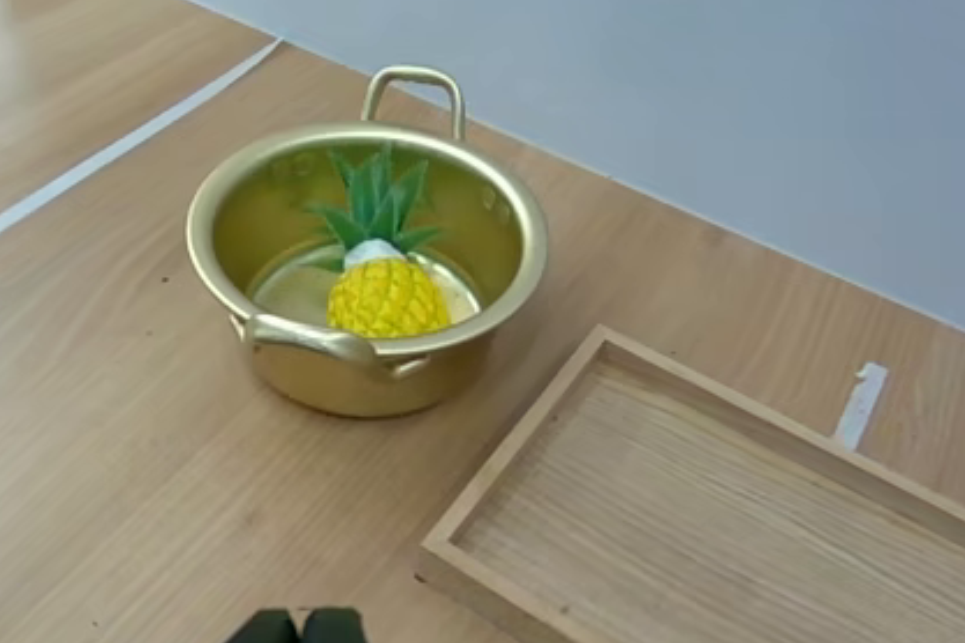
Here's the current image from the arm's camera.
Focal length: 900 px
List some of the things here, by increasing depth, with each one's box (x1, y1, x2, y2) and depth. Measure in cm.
- yellow toy pineapple: [312, 143, 451, 338]; 40.5 cm
- gold metal pot: [187, 67, 546, 416]; 45.7 cm

